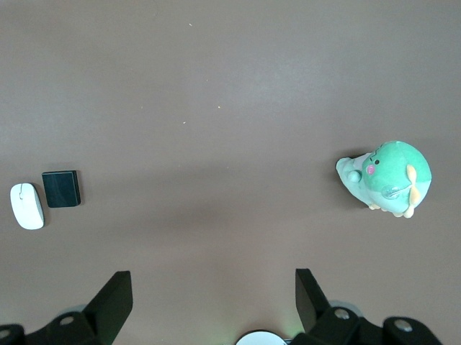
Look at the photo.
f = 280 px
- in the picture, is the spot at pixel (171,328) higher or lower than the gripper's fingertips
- Lower.
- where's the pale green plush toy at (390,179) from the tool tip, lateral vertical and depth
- Right by 10.7 inches, then up by 0.7 inches, then forward by 11.4 inches.
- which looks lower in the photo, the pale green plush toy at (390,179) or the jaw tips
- The jaw tips.
